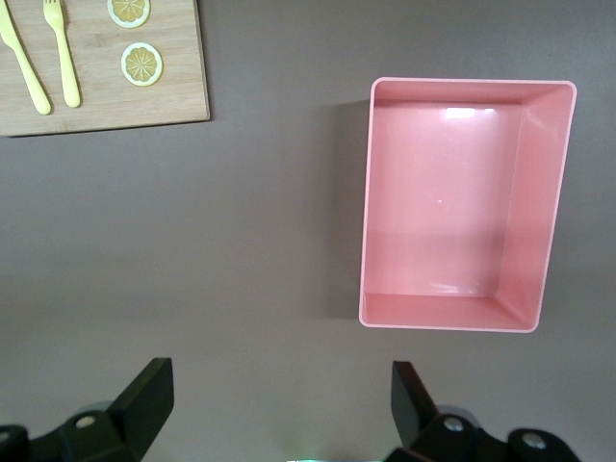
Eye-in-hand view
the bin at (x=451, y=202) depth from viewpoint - 55.7 centimetres
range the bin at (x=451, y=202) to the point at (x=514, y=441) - 49.7 centimetres
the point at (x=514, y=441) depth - 9.7 centimetres
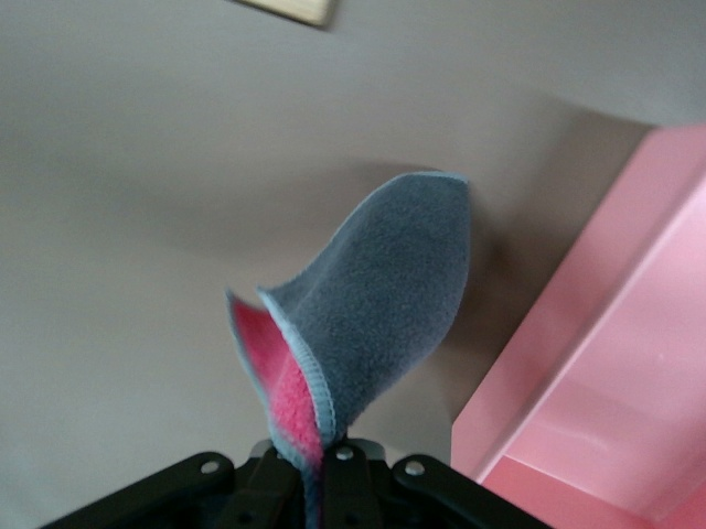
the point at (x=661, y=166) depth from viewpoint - 25.4 centimetres
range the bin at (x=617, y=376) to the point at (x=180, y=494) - 36.3 centimetres
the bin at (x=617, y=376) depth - 35.2 centimetres
